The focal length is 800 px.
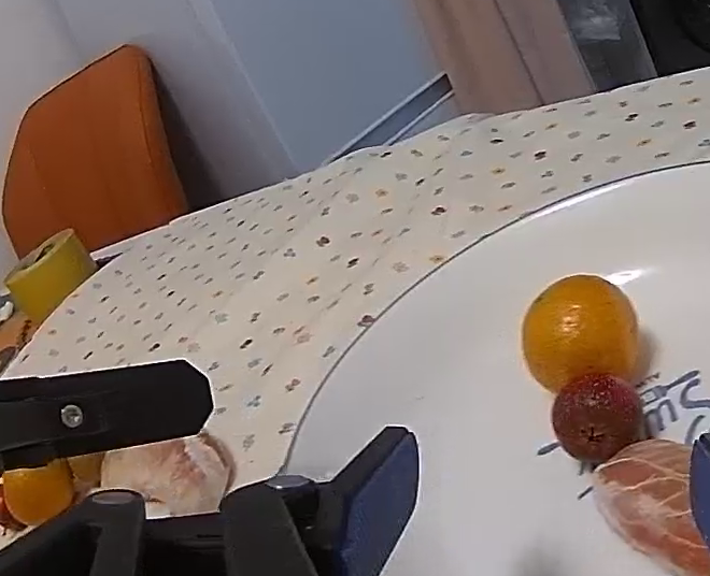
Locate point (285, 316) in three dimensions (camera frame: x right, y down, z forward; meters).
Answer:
(-0.037, 0.015, 0.429)

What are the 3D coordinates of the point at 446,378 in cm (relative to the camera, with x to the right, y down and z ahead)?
(3.2, 3.2, 27.8)

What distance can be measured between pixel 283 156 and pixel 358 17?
24.7 cm

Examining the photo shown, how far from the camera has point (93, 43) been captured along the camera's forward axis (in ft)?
4.478

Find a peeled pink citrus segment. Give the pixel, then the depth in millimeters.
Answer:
(647, 498), 173 millimeters

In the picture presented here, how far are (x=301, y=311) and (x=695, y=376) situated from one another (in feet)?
0.774

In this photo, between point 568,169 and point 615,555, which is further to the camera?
point 568,169

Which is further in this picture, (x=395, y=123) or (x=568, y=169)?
(x=395, y=123)

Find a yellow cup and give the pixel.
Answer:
(46,272)

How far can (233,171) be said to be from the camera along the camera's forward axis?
49.36 inches

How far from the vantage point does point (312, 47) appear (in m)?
1.141

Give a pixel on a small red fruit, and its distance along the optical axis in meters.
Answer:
(595, 414), 0.209 meters

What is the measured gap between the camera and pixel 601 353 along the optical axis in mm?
224

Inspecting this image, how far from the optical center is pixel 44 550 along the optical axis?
0.084 meters

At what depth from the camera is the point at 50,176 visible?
4.507 feet

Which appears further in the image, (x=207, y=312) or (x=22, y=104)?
(x=22, y=104)

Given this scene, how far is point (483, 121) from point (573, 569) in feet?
1.219

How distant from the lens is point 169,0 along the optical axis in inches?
43.28

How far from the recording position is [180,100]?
1.250 m

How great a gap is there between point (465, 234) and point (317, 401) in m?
0.166
